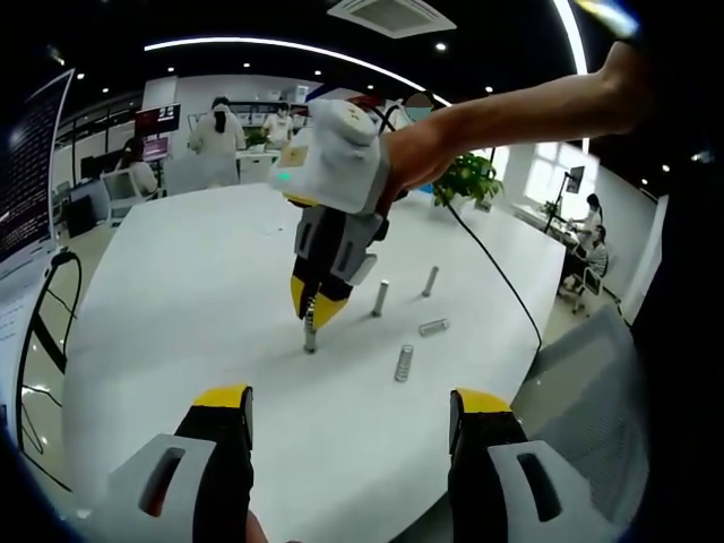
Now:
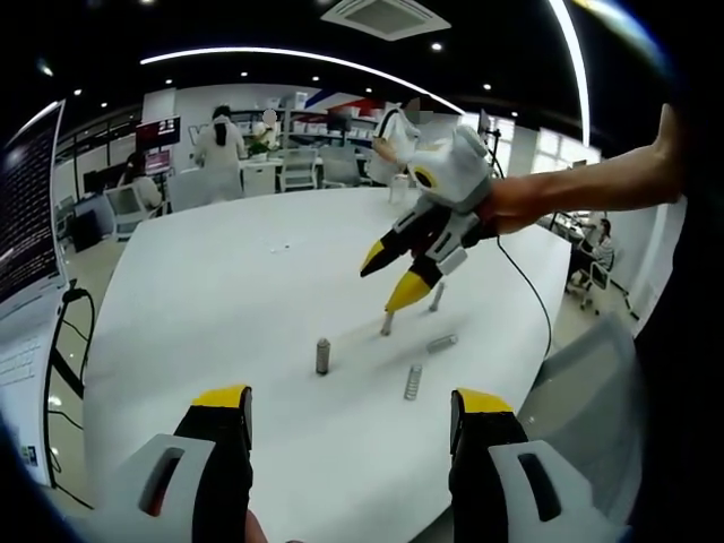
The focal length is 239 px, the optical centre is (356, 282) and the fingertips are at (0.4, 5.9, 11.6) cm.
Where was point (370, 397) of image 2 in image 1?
[360, 378]
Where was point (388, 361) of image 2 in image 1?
[379, 342]
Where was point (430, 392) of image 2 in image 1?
[422, 375]
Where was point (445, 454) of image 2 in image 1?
[441, 446]
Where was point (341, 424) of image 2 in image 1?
[329, 406]
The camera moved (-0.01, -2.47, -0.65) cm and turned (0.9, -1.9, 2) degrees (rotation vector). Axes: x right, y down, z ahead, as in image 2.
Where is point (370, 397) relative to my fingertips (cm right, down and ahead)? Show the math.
Match in image 1: (360, 378)
Lens distortion: too large to triangulate
Estimated depth ≈ 26.3 cm
Right of the camera ≈ 1.7 cm
Down from the camera ≈ 13.8 cm
Offset = (right, down, depth) − fingertips = (1.7, 13.8, 26.3) − (0.4, 5.9, 11.6) = (1.3, 7.9, 14.7) cm
Would closing now pinch that exact spot? no
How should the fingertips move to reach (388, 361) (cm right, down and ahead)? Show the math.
Match in image 1: (379, 342)
Lens distortion: too large to triangulate
Estimated depth ≈ 31.4 cm
Right of the camera ≈ 4.5 cm
Down from the camera ≈ 10.9 cm
Offset = (right, down, depth) − fingertips = (4.5, 10.9, 31.4) − (0.4, 5.9, 11.6) = (4.1, 5.0, 19.8) cm
Would closing now pinch that exact spot? no
